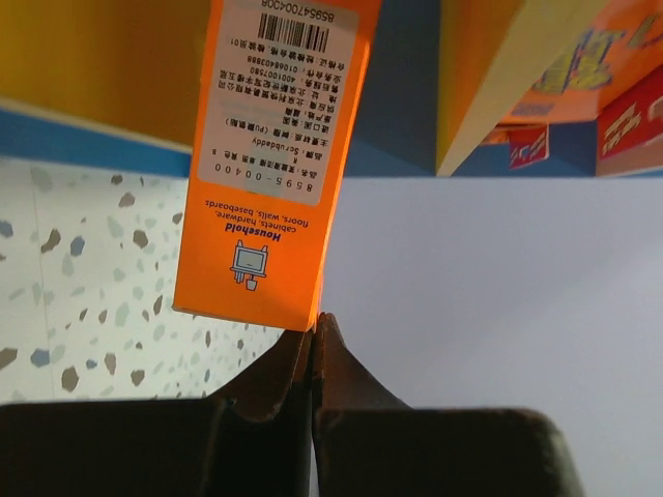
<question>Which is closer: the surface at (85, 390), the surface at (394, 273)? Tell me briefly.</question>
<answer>The surface at (85, 390) is the nearer one.</answer>
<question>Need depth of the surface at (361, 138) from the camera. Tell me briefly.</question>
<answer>14.7 in.</answer>
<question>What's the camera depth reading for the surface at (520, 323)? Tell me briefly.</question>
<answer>28.9 in.</answer>
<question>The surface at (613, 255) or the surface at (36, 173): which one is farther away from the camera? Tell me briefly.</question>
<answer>The surface at (613, 255) is further.</answer>
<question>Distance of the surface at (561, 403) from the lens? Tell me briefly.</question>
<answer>It's roughly 29.1 in from the lens.</answer>
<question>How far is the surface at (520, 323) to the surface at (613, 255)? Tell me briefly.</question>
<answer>Just about 7.6 in.</answer>
